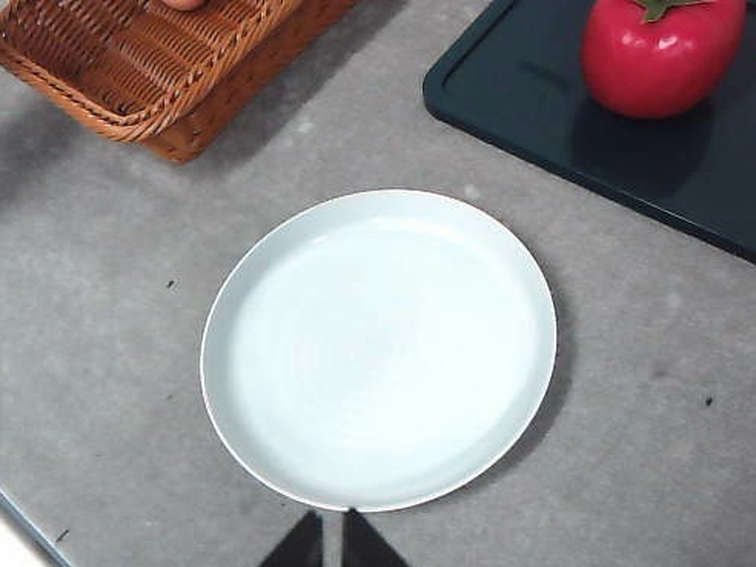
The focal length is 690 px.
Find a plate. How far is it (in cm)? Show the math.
Location: (378, 346)
Endpoints: (200, 350), (555, 350)
Size in the image = 555 - 200 = 355 px
Actual size ~ 18.5 cm
Distance = focal length * actual size / size in the image = 690 * 18.5 / 355 = 36.0 cm
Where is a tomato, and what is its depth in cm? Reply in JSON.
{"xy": [663, 53], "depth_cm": 34.0}
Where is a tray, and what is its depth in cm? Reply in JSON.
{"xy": [747, 171], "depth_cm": 36.2}
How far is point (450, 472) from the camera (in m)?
0.33
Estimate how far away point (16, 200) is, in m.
0.49
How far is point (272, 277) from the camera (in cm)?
40.5
